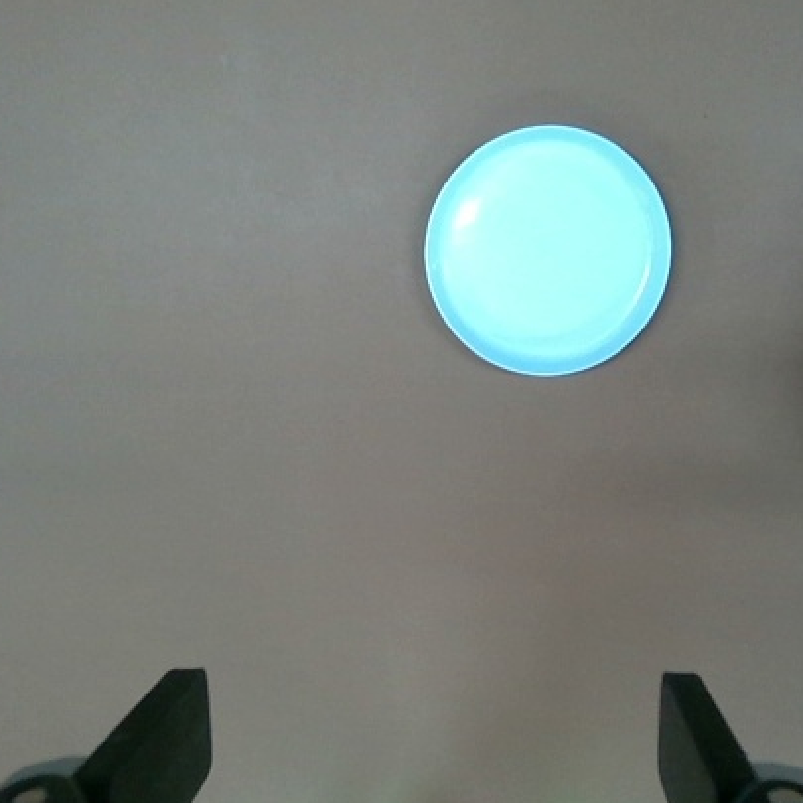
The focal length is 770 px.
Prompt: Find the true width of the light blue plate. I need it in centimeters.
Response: 18.5

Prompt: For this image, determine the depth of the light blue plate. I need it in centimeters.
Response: 59.0

